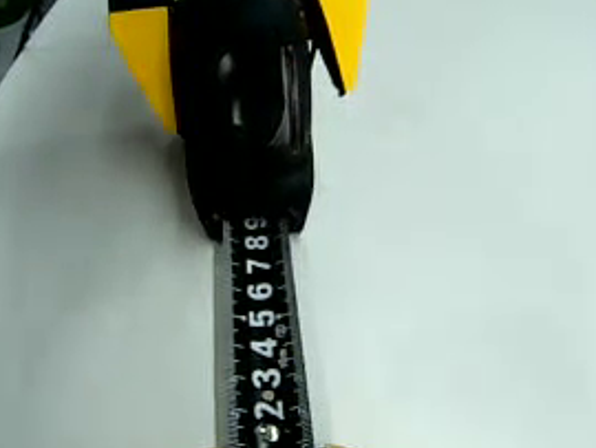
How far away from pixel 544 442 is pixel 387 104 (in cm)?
17.3

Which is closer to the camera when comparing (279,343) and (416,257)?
(279,343)

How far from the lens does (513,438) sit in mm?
128

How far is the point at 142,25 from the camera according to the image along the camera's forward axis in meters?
0.143

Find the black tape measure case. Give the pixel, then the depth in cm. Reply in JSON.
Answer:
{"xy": [243, 100], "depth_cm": 14.1}

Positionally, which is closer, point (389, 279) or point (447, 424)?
point (447, 424)

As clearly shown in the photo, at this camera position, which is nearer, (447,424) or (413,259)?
(447,424)

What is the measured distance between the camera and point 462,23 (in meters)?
0.293

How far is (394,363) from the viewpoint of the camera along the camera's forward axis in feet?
0.480

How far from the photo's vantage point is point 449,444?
12.8 centimetres

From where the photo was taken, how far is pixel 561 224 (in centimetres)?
18.2

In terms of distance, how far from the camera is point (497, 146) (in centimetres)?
21.3

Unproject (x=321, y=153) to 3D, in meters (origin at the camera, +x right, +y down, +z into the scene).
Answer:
(0.011, -0.032, 0.209)

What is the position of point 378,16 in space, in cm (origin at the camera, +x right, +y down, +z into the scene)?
(5.6, -14.1, 29.3)

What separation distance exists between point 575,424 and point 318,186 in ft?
0.452

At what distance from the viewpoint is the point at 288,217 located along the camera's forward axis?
169 millimetres

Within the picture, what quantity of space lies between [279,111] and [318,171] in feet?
0.200

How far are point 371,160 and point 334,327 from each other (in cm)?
8.4
